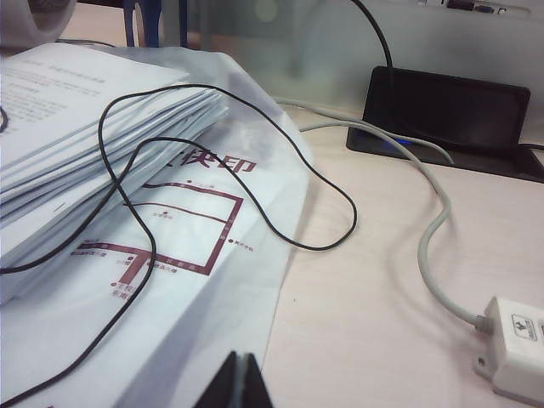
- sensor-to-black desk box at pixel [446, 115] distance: 56.0 centimeters
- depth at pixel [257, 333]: 25.8 centimeters
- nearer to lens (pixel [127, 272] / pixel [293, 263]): pixel [127, 272]
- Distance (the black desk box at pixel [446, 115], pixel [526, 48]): 13.5 centimeters
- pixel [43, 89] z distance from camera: 36.7 centimeters
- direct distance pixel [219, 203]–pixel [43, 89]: 20.5 centimeters
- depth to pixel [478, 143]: 55.6 centimeters
